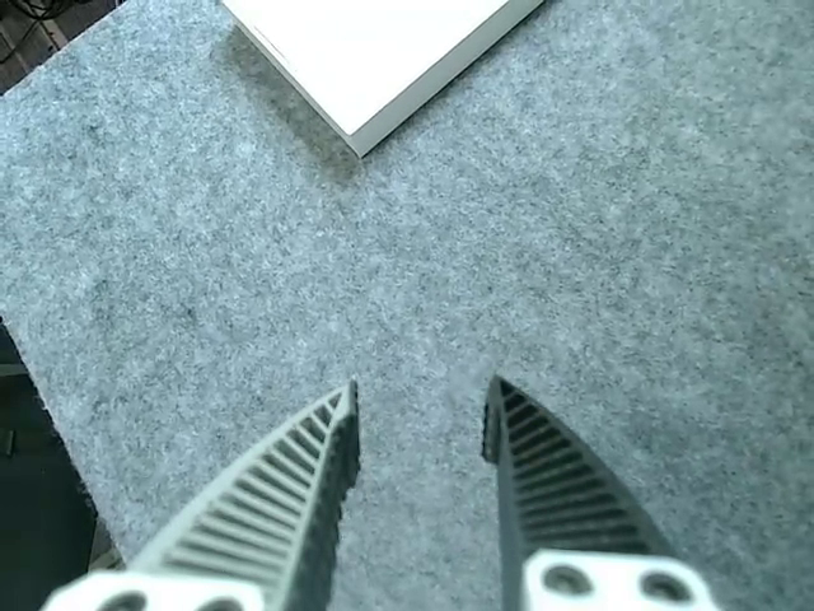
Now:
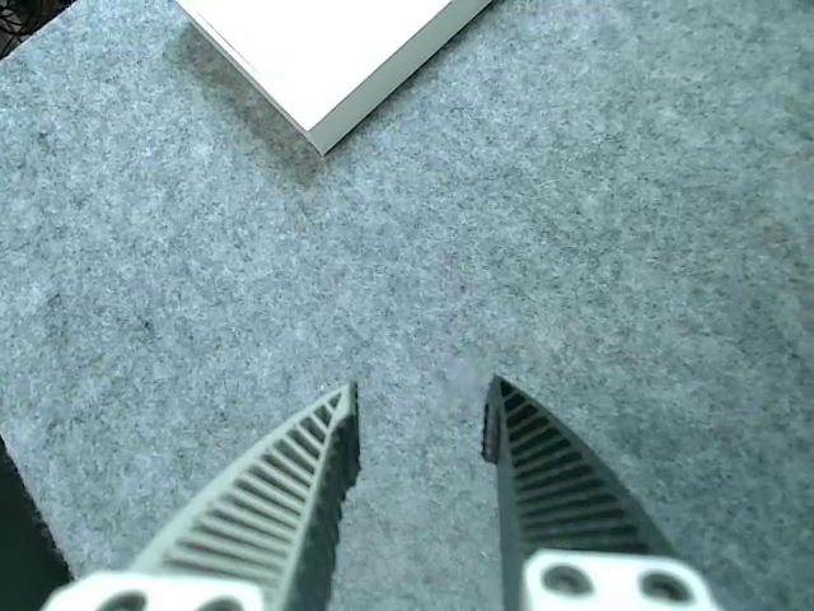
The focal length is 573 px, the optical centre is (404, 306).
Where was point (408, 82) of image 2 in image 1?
[444, 91]
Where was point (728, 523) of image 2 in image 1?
[730, 516]
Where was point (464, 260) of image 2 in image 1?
[492, 262]
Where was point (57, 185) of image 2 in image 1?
[106, 176]
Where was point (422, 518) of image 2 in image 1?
[445, 502]
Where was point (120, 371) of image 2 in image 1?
[163, 354]
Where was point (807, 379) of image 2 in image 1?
[809, 386]
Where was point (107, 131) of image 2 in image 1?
[154, 127]
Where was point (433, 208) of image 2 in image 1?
[463, 212]
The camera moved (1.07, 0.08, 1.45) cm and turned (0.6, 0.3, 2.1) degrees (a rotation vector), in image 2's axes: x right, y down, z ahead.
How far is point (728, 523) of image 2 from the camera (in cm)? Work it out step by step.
Match in image 1: (730, 516)
Lens distortion: small
Corrected for the turn = (730, 516) rotated by (-0.6, -0.3, -2.1) degrees = (735, 510)
Parallax in y = 510 - 523 = -13 px
Pixels from centre = 510 - 306 = 204 px
Depth = (focal length × move down - pixels from centre × move ahead) / parallax = (573 × 0.08 - 204 × 1.45) / (-13) = (45.84 - 295.8) / (-13) = -249.96 / (-13) = 19.2 cm
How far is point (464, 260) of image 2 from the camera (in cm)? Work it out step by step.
Match in image 1: (492, 262)
Lens distortion: small
Corrected for the turn = (492, 262) rotated by (-0.6, -0.3, -2.1) degrees = (487, 265)
Parallax in x = 487 - 464 = 23 px
Pixels from centre = 487 - 404 = 83 px
Depth = (focal length × move right - pixels from centre × move ahead) / parallax = (573 × 1.07 - 83 × 1.45) / 23 = (613.11 - 120.35) / 23 = 492.76 / 23 = 21.4 cm
